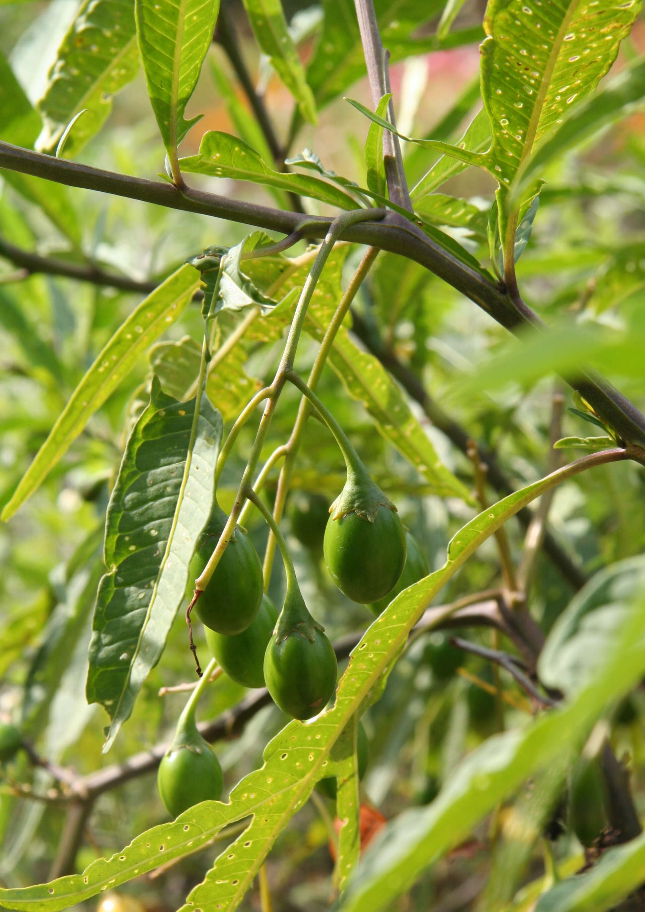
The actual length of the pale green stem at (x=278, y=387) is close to 8.6 cm.
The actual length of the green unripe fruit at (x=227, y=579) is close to 2.7 cm.
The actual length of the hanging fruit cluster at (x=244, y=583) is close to 12.9 cm.
